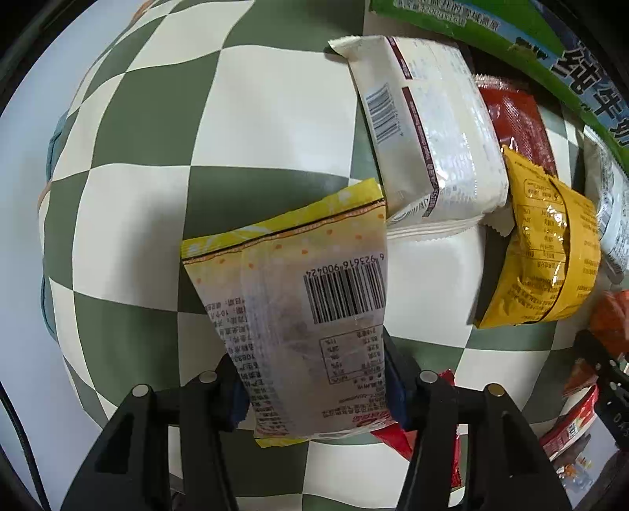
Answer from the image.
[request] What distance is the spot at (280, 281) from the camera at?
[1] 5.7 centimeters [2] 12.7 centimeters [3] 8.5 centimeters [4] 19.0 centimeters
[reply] 3
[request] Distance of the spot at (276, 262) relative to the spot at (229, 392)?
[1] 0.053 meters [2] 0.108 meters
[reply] 1
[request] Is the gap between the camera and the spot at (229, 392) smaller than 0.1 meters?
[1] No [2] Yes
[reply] 2
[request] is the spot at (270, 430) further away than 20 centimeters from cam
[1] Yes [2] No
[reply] 2
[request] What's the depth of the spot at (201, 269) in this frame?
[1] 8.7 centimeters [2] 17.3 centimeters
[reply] 1
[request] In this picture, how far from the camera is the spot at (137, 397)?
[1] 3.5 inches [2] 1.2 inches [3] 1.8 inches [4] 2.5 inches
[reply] 4
